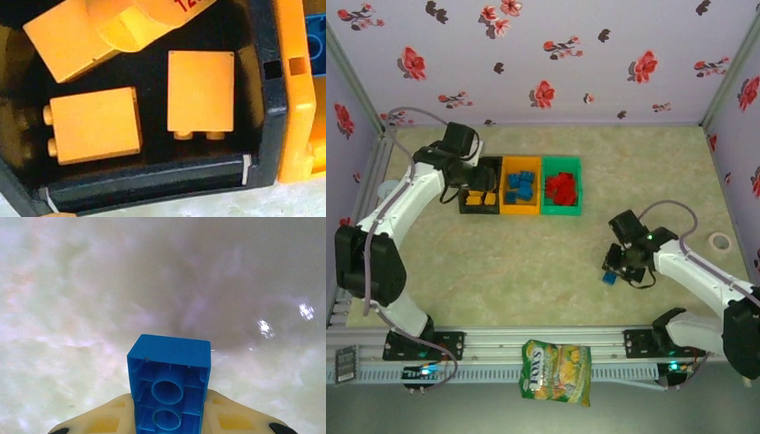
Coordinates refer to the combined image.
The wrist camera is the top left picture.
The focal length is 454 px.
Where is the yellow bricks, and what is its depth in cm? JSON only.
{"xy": [94, 125], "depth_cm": 21.2}
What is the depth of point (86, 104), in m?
0.212
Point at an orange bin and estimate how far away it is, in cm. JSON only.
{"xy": [296, 79], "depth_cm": 17.6}
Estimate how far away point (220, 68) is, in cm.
21.8
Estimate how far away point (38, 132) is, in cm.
21.5
